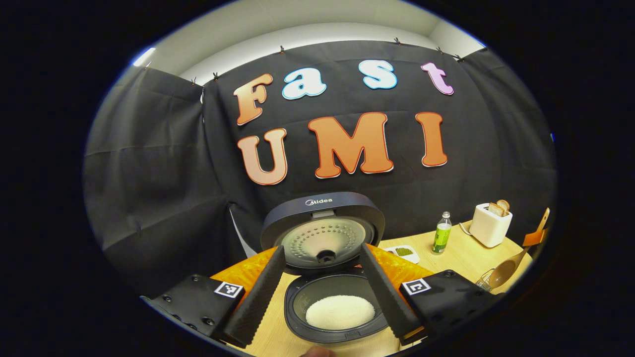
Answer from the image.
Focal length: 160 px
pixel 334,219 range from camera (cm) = 24.5
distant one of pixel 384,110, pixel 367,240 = pixel 384,110
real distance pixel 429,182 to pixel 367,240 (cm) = 53.7
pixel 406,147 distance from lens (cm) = 60.0
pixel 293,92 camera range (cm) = 67.9
